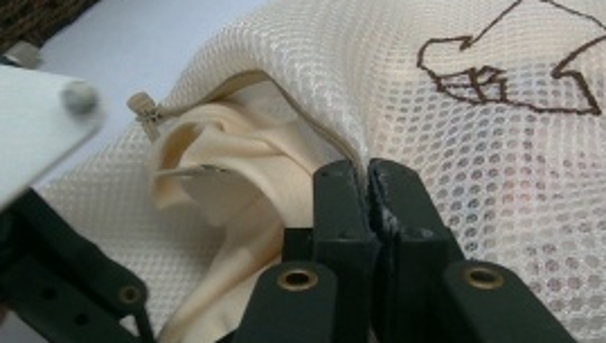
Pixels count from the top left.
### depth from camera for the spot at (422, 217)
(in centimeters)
8.4 centimeters

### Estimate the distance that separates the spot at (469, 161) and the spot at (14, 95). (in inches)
4.2 inches

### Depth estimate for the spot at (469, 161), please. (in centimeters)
13.3 centimeters

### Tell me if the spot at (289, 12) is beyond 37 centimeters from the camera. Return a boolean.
false

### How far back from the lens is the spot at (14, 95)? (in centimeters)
7.7 centimeters

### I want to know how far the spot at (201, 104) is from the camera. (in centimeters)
17.1 centimeters

